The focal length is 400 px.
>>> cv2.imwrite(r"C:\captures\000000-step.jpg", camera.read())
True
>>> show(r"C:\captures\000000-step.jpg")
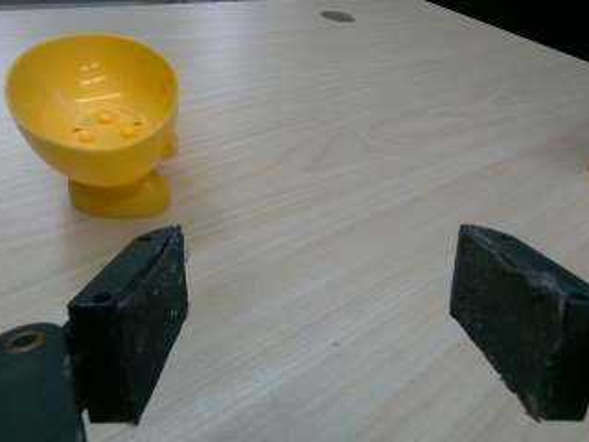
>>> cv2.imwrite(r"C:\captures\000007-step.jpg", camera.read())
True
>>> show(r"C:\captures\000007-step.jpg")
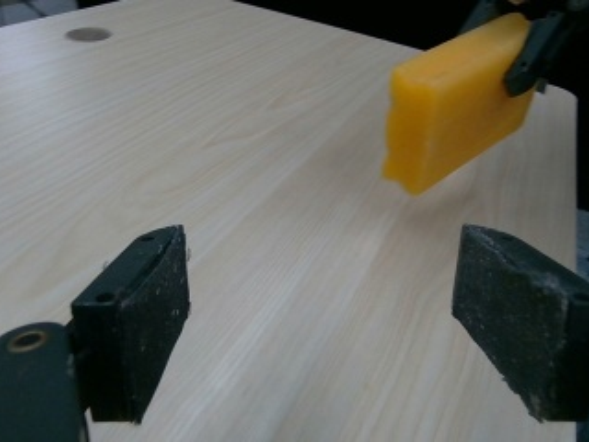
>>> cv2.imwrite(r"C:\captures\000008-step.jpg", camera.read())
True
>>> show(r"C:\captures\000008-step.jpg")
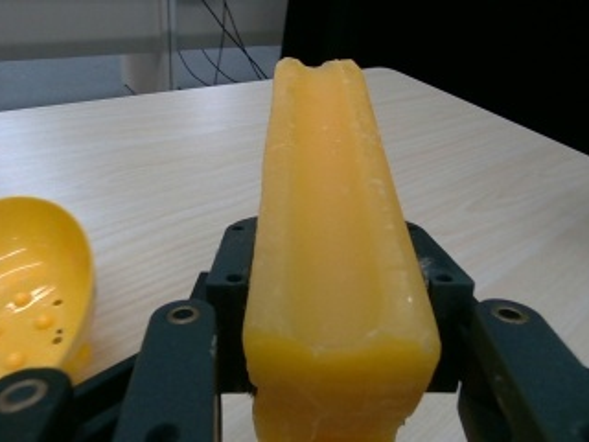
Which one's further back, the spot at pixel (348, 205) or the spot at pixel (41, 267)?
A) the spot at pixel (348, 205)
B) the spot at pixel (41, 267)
B) the spot at pixel (41, 267)
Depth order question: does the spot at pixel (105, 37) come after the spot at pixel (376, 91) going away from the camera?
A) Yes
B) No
A) Yes
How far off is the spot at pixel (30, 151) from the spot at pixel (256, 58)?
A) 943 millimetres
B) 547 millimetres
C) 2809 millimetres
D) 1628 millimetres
D) 1628 millimetres
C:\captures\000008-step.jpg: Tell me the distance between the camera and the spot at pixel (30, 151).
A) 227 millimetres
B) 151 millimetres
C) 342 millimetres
C) 342 millimetres
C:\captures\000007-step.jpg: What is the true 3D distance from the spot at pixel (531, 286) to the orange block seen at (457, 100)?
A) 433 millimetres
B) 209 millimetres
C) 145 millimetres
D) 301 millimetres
C) 145 millimetres
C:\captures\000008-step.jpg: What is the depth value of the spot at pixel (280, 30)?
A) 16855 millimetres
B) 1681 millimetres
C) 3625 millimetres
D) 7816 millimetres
B) 1681 millimetres
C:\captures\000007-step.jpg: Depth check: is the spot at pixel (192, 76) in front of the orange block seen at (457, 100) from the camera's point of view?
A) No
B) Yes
A) No
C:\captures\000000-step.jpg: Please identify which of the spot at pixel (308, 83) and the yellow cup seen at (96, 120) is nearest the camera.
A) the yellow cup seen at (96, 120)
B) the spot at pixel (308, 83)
A) the yellow cup seen at (96, 120)
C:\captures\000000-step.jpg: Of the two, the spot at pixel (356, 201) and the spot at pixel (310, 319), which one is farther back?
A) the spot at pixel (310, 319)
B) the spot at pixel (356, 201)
B) the spot at pixel (356, 201)
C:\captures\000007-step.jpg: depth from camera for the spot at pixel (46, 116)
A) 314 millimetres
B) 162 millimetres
A) 314 millimetres
